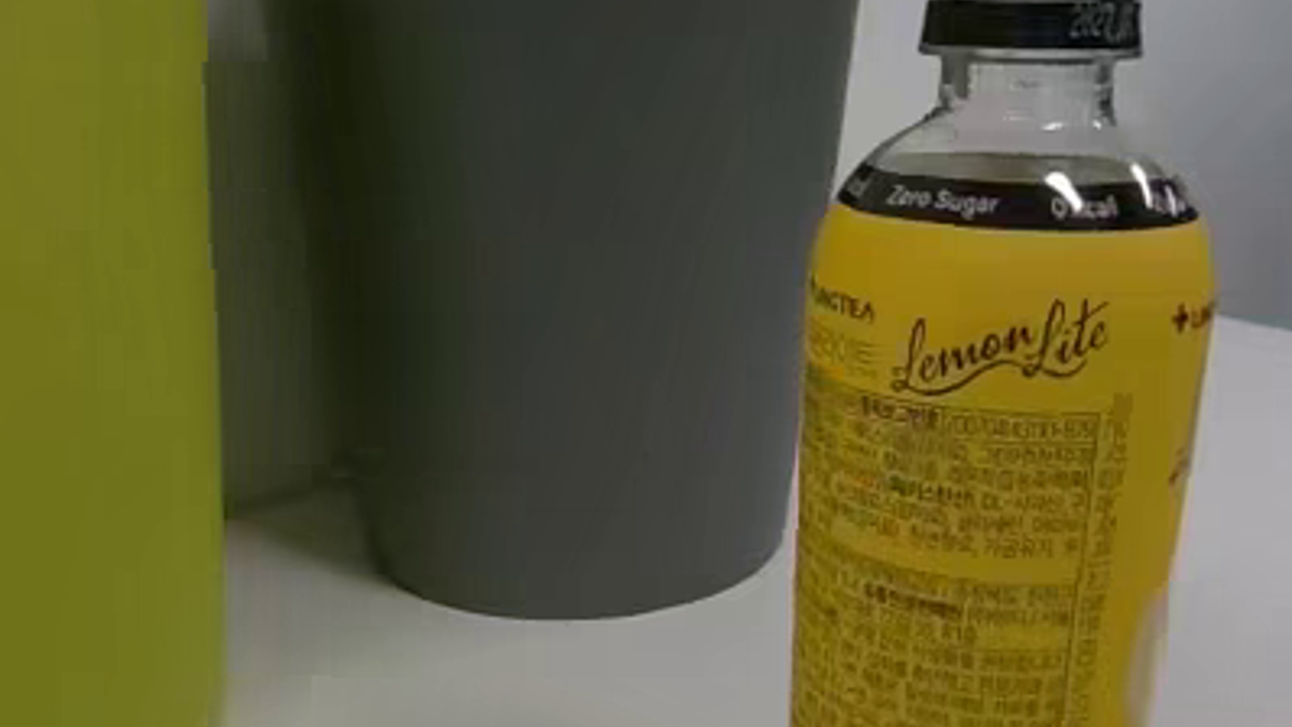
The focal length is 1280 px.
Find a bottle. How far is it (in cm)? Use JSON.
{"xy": [1004, 352], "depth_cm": 17.8}
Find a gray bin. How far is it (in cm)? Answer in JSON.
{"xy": [572, 186], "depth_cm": 36.0}
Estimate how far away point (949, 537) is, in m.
0.190
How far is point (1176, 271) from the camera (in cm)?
17.9
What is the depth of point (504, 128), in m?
0.352
